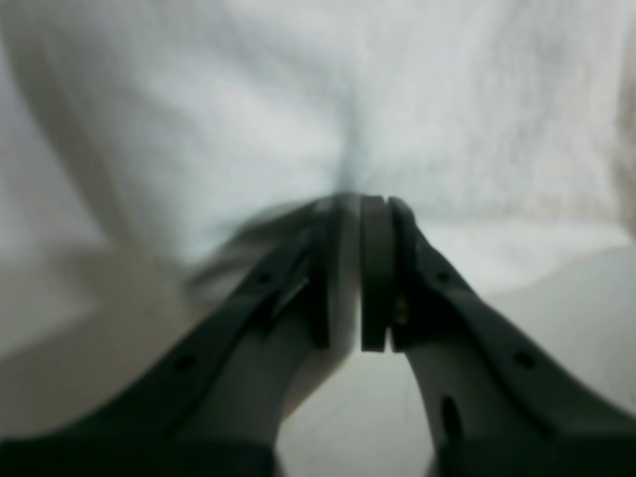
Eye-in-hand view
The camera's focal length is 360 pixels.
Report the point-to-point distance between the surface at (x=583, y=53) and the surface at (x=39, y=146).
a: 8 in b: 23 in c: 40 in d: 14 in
a

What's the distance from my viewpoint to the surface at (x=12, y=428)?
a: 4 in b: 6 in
a

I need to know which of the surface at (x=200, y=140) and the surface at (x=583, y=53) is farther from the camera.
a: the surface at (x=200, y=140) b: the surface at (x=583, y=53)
b

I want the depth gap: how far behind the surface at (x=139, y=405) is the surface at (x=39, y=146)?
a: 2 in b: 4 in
a

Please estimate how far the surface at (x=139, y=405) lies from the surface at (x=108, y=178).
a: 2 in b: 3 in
b

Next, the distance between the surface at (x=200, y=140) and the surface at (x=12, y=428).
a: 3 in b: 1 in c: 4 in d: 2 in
c

